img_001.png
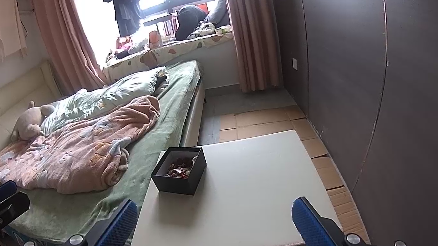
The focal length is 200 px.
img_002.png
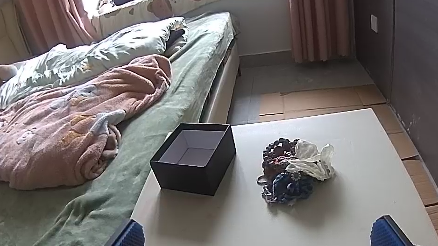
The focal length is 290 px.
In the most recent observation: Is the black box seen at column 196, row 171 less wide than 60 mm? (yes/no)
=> No
